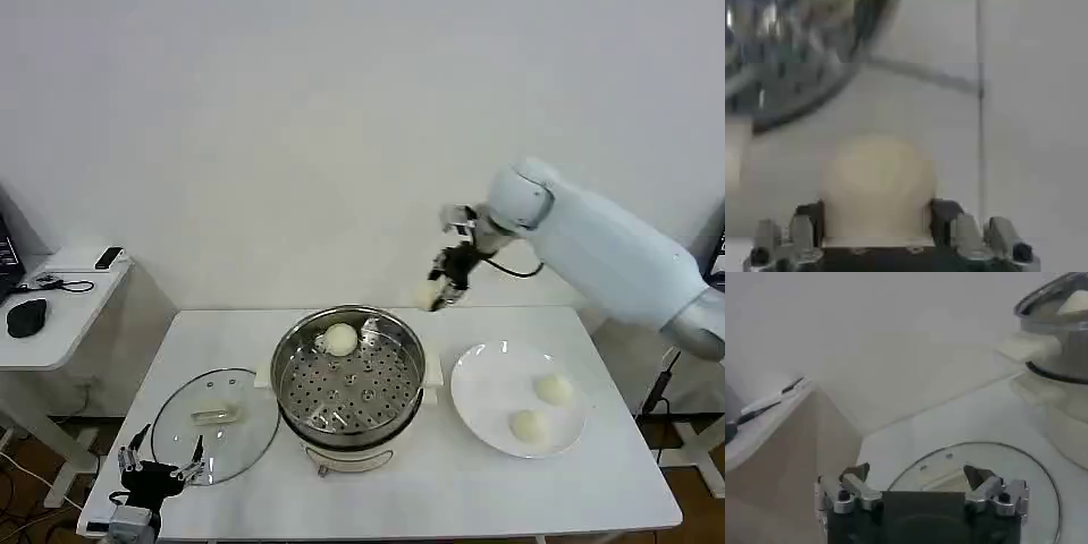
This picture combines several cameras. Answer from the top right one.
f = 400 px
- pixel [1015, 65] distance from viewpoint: 23in
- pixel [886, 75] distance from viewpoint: 20in
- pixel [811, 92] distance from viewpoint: 13in
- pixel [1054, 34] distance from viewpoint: 25in
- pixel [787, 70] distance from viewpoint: 13in
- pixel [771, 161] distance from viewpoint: 18in
